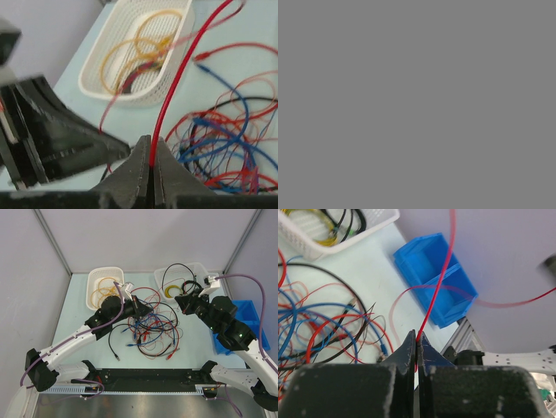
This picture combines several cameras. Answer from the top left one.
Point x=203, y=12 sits 74.9 cm from the camera.
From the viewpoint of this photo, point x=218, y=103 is 58.8 cm away.
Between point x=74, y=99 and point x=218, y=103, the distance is 42.0 cm.
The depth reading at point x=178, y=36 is 62.5 cm.
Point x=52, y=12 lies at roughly 89.8 cm from the camera.
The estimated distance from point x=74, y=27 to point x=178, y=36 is 46.9 cm.
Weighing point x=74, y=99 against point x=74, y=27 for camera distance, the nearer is point x=74, y=99.
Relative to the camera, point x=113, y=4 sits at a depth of 98.5 cm.
